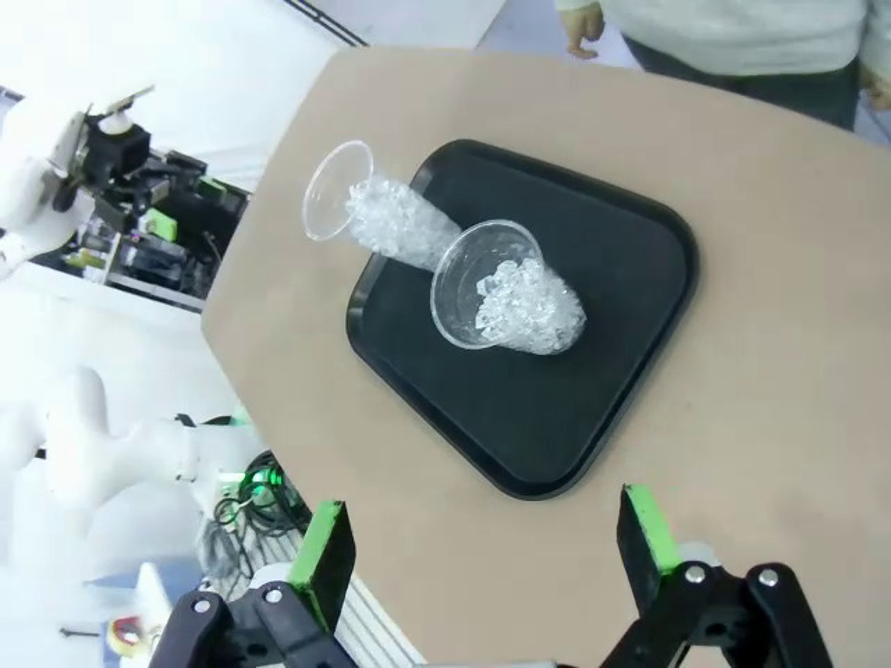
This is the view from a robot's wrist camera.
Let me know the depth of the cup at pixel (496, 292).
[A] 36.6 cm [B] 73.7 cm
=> A
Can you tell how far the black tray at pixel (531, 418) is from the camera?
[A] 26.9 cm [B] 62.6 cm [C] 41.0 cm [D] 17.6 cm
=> C
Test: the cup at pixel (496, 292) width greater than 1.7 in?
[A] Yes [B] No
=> A
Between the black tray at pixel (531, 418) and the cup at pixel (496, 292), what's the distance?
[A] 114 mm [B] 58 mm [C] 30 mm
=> A
